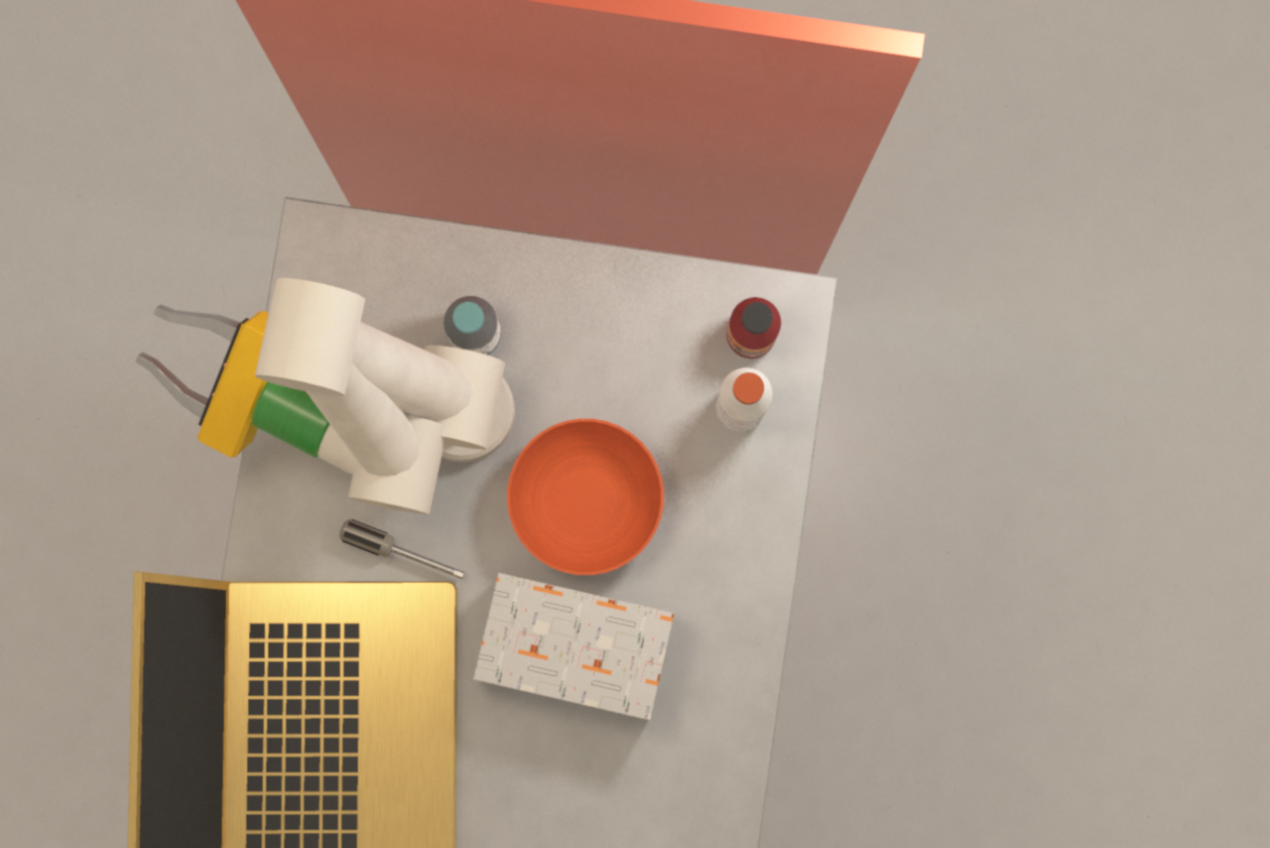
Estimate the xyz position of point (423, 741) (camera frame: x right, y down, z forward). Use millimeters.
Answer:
(-213, 318, 2350)

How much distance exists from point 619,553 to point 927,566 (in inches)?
41.06

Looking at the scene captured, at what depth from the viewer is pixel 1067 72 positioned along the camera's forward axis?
3388 mm

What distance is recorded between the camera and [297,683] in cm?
235.5

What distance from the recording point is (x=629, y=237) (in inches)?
114.76

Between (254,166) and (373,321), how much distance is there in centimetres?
103.0

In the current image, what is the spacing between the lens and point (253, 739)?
234.8 cm

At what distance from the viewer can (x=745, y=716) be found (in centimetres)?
236.7

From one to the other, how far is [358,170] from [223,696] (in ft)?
2.31

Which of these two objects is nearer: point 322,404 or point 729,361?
point 322,404

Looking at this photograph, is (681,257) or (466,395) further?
(681,257)

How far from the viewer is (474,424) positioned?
2.25m

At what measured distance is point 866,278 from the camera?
11.000 feet

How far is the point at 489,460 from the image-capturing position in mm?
2394

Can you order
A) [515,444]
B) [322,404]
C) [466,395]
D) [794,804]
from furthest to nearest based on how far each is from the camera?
[794,804], [515,444], [466,395], [322,404]

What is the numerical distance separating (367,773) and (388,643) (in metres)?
0.13

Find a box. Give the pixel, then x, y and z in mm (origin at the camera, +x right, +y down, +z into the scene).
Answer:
(573,646), at (-60, 219, 2308)

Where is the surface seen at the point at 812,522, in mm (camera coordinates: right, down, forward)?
(251, 140, 3313)
